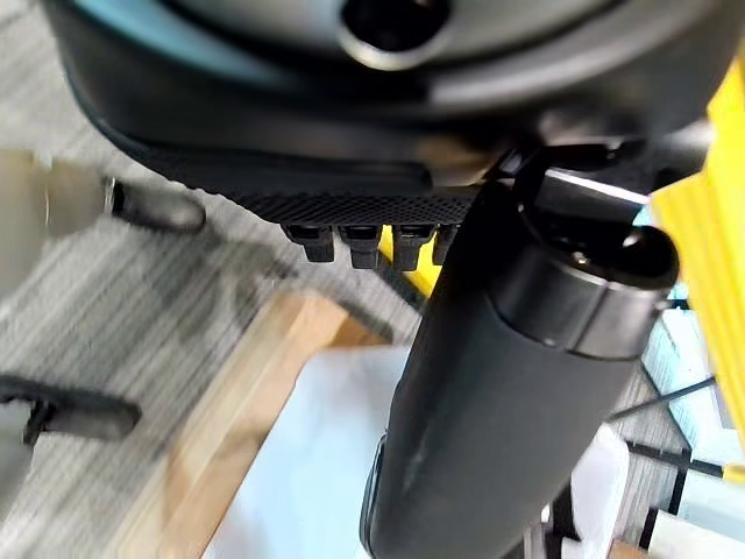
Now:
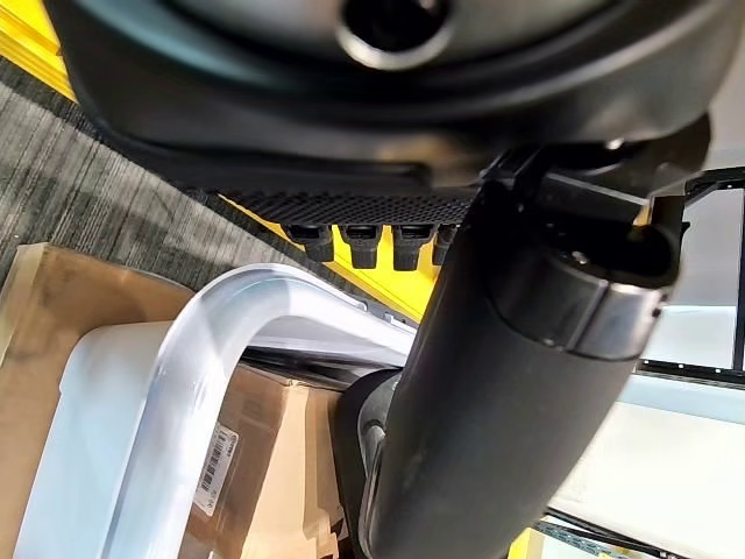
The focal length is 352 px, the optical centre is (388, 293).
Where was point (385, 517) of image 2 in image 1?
on the gripper
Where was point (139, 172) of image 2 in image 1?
hidden
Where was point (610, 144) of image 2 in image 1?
on the gripper
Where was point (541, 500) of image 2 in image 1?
on the gripper
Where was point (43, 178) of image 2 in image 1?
hidden
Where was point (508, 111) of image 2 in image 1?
on the gripper
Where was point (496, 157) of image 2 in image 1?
on the gripper
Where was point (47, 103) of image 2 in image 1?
hidden
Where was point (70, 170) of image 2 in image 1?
hidden
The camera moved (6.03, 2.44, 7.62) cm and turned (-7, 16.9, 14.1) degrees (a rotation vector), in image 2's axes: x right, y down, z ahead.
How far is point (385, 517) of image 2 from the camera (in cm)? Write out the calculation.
In image 1: it moves with the camera, so can't triangulate
Depth by eye ≈ 11.3 cm
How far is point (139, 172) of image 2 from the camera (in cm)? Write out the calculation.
In image 1: hidden, so can't triangulate
Depth by eye ≈ 51.8 cm
